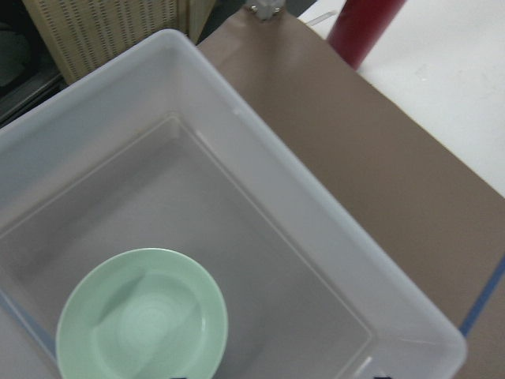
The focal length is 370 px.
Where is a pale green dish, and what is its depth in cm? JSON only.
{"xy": [141, 319], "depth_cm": 31.0}
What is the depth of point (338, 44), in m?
0.485
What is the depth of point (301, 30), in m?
0.425
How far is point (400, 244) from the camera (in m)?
0.368
